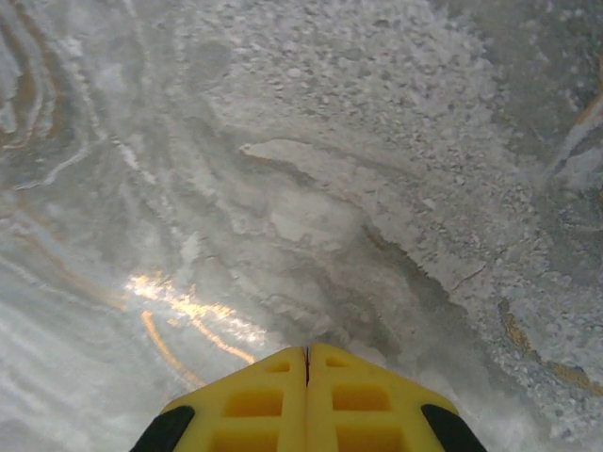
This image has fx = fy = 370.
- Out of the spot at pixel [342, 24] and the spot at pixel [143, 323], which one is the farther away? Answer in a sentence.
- Depth comparison of the spot at pixel [342, 24] and the spot at pixel [143, 323]: the farther is the spot at pixel [143, 323].
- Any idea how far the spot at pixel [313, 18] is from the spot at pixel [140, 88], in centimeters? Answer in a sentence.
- From the spot at pixel [313, 18] to the spot at pixel [140, 88] it is 5.1 centimetres.
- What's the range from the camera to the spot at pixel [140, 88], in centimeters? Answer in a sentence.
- The depth of the spot at pixel [140, 88] is 10.2 centimetres.
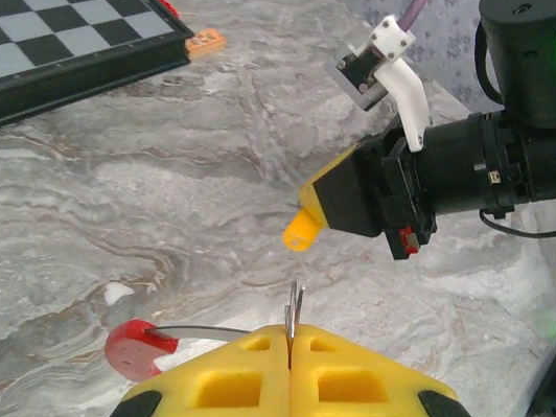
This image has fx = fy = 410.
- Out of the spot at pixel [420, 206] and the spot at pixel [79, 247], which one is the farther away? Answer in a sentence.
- Depth comparison of the spot at pixel [420, 206] and the spot at pixel [79, 247]: the farther is the spot at pixel [79, 247].
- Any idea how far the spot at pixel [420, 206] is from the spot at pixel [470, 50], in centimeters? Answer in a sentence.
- From the spot at pixel [420, 206] to the spot at pixel [470, 50] it is 57.0 centimetres.
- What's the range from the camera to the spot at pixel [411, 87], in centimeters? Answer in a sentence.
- The depth of the spot at pixel [411, 87] is 23.5 centimetres.
